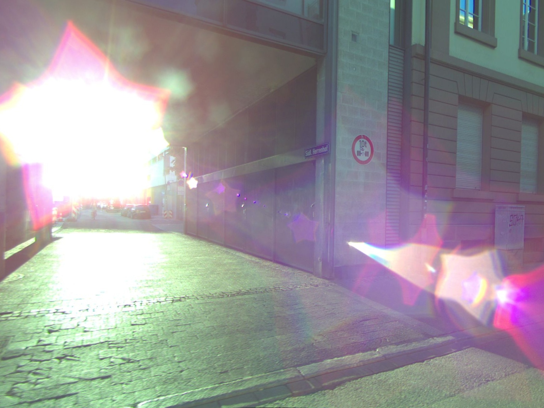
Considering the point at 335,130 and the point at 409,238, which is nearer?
the point at 335,130

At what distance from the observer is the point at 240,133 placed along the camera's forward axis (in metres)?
10.6

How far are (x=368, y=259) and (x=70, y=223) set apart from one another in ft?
66.0

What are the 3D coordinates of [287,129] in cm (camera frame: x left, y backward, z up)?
(-35, -792, 169)

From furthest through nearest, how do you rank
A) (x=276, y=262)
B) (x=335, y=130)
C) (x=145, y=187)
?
1. (x=145, y=187)
2. (x=276, y=262)
3. (x=335, y=130)

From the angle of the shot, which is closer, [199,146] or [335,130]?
[335,130]

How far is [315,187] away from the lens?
21.7 ft

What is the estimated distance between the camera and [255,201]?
9.29 meters

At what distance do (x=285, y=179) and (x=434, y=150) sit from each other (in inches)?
136

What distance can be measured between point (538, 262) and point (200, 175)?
38.7 feet

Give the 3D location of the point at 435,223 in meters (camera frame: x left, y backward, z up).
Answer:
(-3.75, -7.70, -0.44)

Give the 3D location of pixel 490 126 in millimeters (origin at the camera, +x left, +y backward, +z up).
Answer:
(-5606, -8624, 1917)

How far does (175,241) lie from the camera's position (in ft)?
40.1

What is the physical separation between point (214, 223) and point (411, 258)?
24.6 ft

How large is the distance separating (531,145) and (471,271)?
506 centimetres

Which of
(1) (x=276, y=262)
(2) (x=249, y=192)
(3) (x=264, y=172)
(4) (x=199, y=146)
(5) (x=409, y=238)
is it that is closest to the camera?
(5) (x=409, y=238)

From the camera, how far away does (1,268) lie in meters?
6.62

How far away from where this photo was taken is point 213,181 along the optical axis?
12745 mm

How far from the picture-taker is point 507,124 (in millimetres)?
8918

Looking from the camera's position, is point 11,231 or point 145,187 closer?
point 11,231

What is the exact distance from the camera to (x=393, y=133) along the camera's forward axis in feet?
24.4

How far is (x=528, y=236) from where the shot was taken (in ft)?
31.2

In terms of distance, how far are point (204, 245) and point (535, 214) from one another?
10194mm
